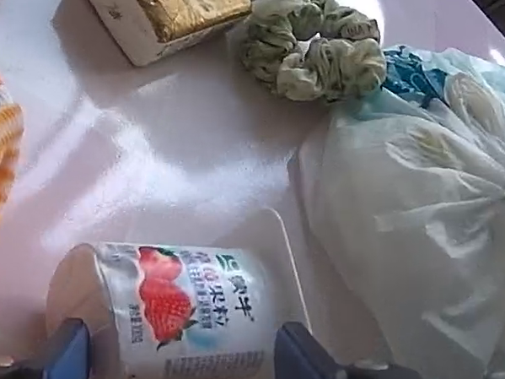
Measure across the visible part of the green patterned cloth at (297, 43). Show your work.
Actual size ≈ 7.3 cm
Edge pixels: (240, 41), (380, 48)
Size in the image = √((380 - 240)² + (48 - 41)²) = 140 px
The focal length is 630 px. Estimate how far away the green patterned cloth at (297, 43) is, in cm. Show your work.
Depth = focal length × actual size / size in the image = 630 × 7.3 / 140 = 32.9 cm
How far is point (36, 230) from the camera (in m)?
0.214
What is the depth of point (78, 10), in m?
0.274
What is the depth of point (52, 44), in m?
0.258
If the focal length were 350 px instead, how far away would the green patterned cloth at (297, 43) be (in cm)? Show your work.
Depth = focal length × actual size / size in the image = 350 × 7.3 / 140 = 18.2 cm
